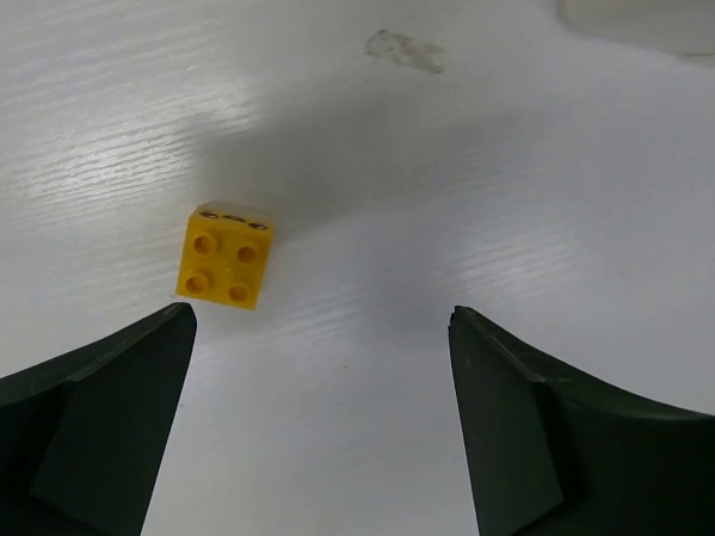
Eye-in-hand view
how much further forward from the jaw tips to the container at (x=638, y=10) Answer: about 10.8 cm
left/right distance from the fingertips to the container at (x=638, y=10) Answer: right by 12.2 cm
